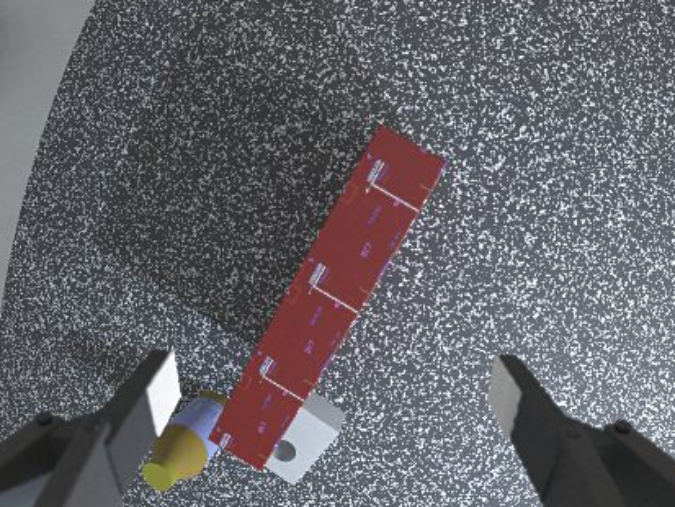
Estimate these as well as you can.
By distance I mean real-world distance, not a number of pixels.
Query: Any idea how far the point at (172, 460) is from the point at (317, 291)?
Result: 0.227 meters
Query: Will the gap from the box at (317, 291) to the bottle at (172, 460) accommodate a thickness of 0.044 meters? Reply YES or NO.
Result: YES
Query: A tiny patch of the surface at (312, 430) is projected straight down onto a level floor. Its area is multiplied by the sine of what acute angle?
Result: 90 degrees
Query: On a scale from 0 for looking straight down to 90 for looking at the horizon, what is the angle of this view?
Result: 11 degrees
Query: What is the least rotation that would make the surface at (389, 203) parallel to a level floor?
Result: 0 degrees
